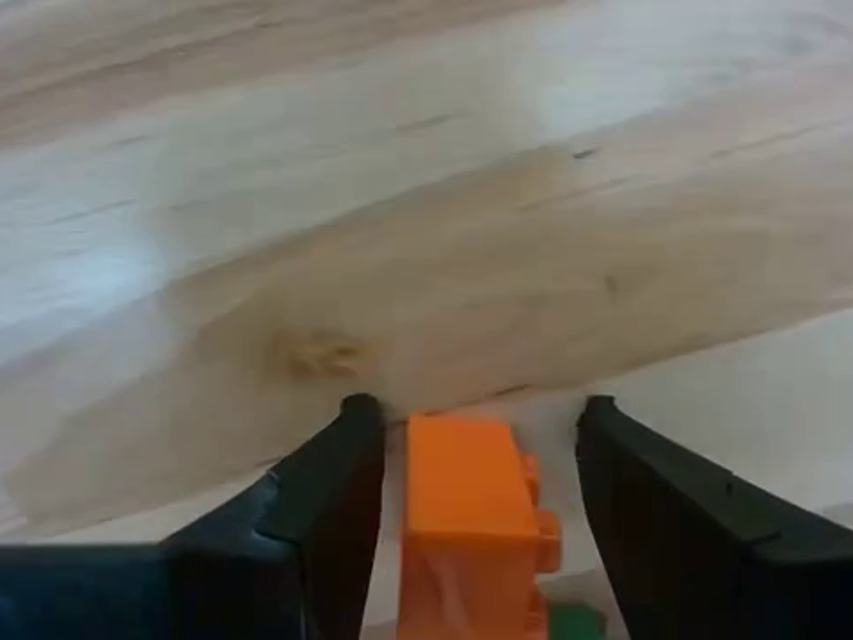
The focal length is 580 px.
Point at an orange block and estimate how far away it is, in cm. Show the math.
Location: (482, 539)
Edge pixels: (404, 527), (559, 534)
Apparent size = sqrt((559 - 404)^2 + (534 - 527)^2) = 155 px
True size: about 2.2 cm
Distance = focal length * true size / apparent size = 580 * 2.2 / 155 = 8.2 cm
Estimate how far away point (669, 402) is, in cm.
10.7
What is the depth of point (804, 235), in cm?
9.5
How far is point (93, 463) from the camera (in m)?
0.11
